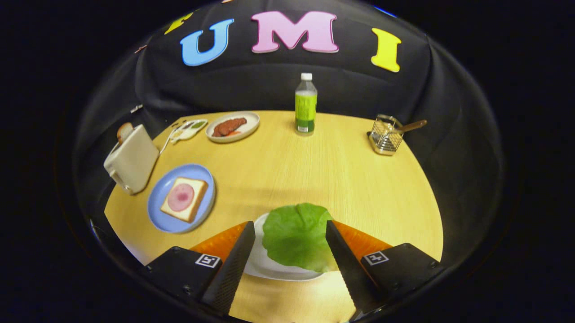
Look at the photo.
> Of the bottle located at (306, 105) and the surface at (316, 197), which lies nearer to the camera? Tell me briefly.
The surface at (316, 197) is the nearer one.
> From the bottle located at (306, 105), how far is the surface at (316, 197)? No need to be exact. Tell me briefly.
roughly 273 mm
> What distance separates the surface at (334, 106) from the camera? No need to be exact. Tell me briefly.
593 mm or so.
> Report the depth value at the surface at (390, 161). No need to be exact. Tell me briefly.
Roughly 356 mm from the viewpoint.
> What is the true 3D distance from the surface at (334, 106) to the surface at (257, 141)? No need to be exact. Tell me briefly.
412 mm or so.
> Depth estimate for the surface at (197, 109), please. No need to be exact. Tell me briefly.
That's 644 mm.
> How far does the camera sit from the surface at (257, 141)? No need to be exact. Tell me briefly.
425 mm or so.
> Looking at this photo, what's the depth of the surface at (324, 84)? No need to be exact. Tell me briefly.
Approximately 512 mm.
